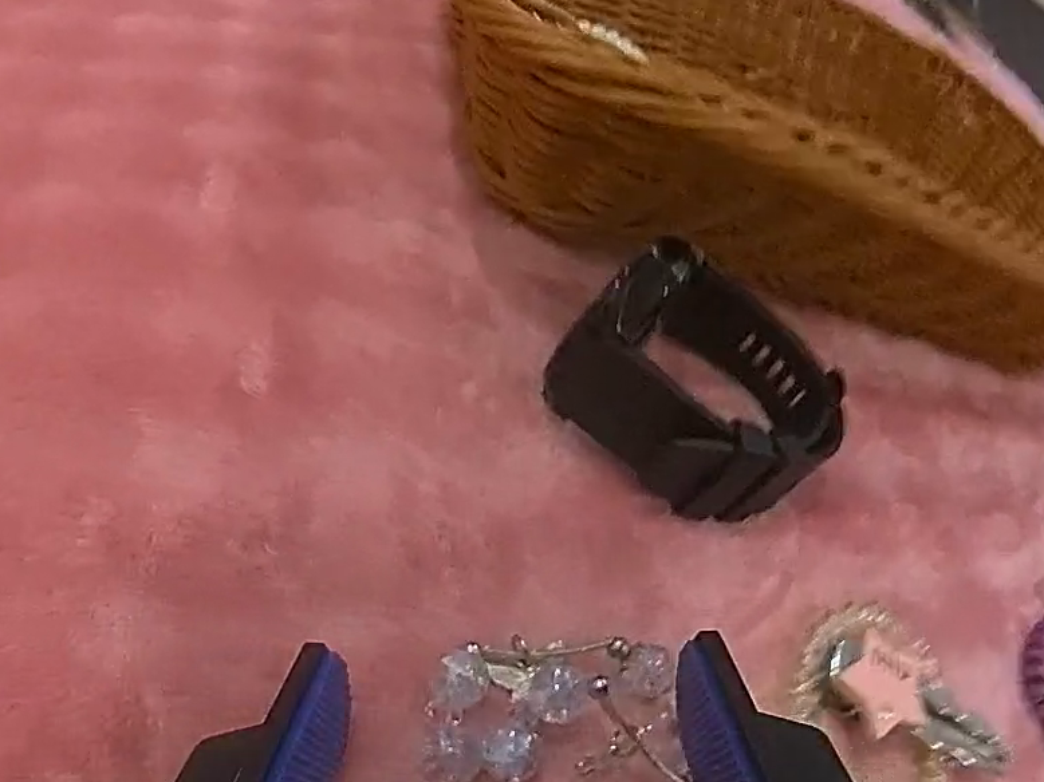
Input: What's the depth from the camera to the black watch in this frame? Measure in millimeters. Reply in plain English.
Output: From where the picture was taken, the black watch is about 161 mm away.
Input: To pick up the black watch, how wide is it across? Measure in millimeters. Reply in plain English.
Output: A grasp on the black watch requires a jaw opening of about 56 mm.
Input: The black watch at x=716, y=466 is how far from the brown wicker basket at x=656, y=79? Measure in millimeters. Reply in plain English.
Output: The straight-line distance between the brown wicker basket at x=656, y=79 and the black watch at x=716, y=466 is 79 mm.
